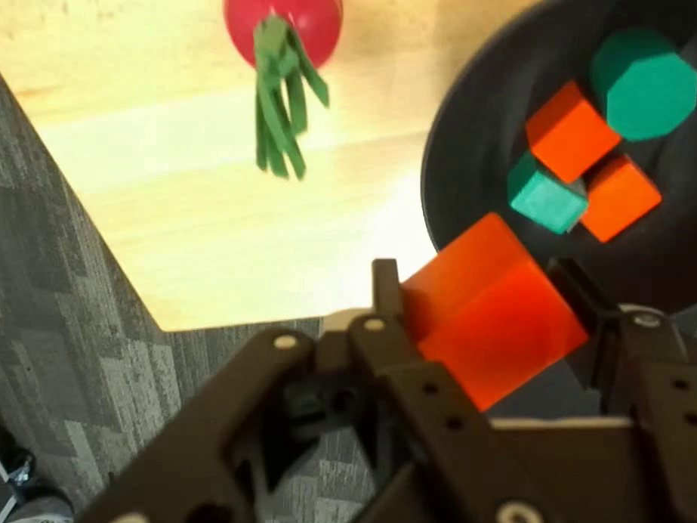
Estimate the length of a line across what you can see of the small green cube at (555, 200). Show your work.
Actual span ~ 4.3 cm
Edges: (509, 174), (581, 215)
Span in the image = sqrt((581 - 509)**2 + (215 - 174)**2) = 83 px
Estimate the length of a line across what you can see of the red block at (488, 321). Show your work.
Actual span ~ 4.3 cm
Edges: (439, 254), (531, 378)
Span in the image = sqrt((531 - 439)**2 + (378 - 254)**2) = 154 px
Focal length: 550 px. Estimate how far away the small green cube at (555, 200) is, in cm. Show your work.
Depth = focal length * actual span / span in the image = 550 * 4.3 / 83 = 28.5 cm
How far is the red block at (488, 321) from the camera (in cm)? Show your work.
Depth = focal length * actual span / span in the image = 550 * 4.3 / 154 = 15.4 cm
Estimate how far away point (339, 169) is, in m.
0.324
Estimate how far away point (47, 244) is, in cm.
154.3
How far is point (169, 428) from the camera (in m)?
0.090
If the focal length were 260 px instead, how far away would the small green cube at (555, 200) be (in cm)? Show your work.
Depth = focal length * actual span / span in the image = 260 * 4.3 / 83 = 13.5 cm
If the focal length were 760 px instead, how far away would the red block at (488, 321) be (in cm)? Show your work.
Depth = focal length * actual span / span in the image = 760 * 4.3 / 154 = 21.2 cm
